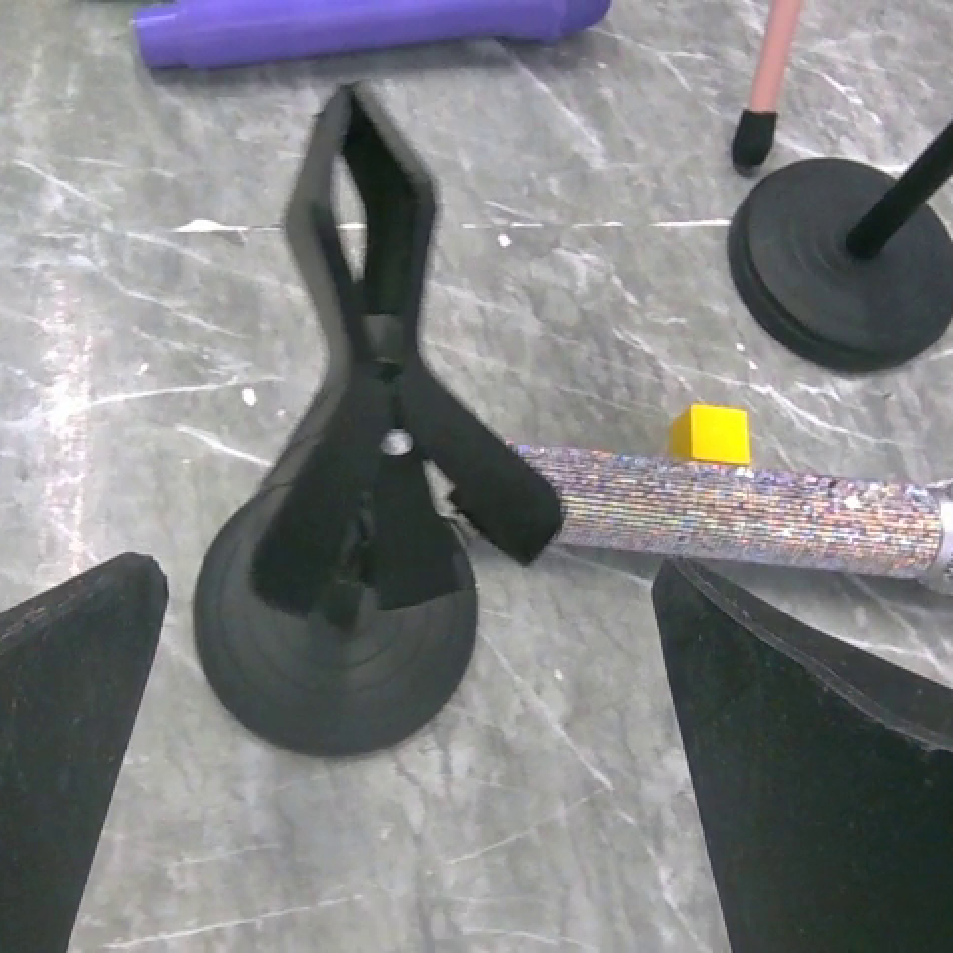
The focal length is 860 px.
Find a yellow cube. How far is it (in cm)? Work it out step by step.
Location: (707, 431)
Endpoints: (670, 430), (747, 437)
Size in the image = √((747 - 670)² + (437 - 430)²) = 77 px
Actual size ≈ 3.2 cm
Distance from the camera = focal length · actual size / size in the image = 860 · 3.2 / 77 = 35.7 cm
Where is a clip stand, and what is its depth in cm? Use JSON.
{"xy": [364, 676], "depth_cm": 32.3}
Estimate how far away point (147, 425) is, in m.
0.358
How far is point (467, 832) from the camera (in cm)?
31.9
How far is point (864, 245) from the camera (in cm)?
40.5
